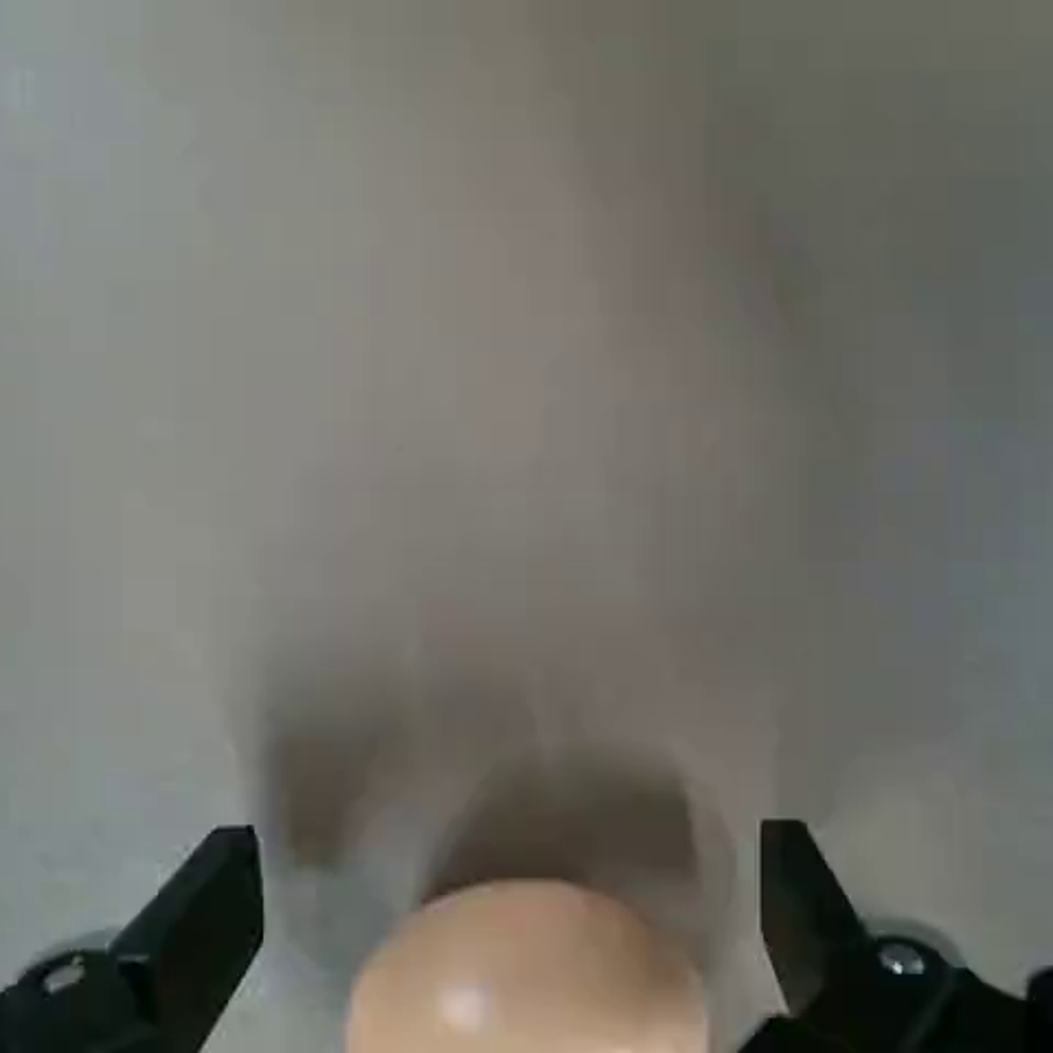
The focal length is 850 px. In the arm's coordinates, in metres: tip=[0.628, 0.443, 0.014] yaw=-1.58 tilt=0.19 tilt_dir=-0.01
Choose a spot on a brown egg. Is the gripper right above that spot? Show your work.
Brown egg: at (510, 966)
Spot straight below the gripper: (518, 825)
Gap right in the picture ≈ 0.000 m
Gap up in the picture ≈ -0.014 m
Picture right, in the arm's axes = (cos(yaw), sin(yaw)) = (cos(-1.58), sin(-1.58)) = (-0.009, -1.000)
Picture up, in the arm's axes = (-sin(yaw), cos(yaw)) = (1.000, -0.009)
Move = gap right × picture right + gap up × picture up = 0.000 × (-0.009, -1.000) + (-0.014) × (1.000, -0.009) = (-0.014, 0.000) m
Goal = tip + move = (0.628, 0.443) + (-0.014, 0.000) = (0.614, 0.443) m
Length of the move = √((-0.014)² + 0.000²) = 0.014 m
Lined up (within 0.02 m)? 0.014 < 0.02, so yes
